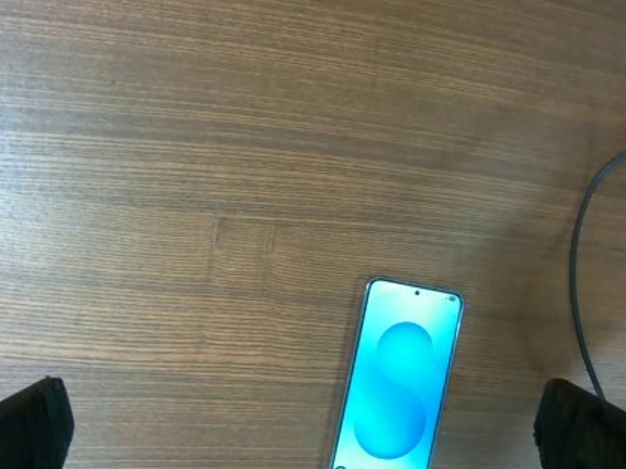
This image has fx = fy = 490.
The distance from the camera to the point at (336, 0) comes out to 32.4 cm.
The distance from the camera to the point at (51, 241) comes out to 29.3 cm.
The distance from the camera to the point at (367, 463) comes out to 32.5 cm.
The distance from the camera to the point at (362, 238) comes out to 33.0 cm.
The distance from the camera to the point at (139, 215) comes out to 30.3 cm.
The distance from the camera to the point at (121, 180) comes out to 30.0 cm.
In camera coordinates, the point at (6, 101) has a depth of 28.7 cm.
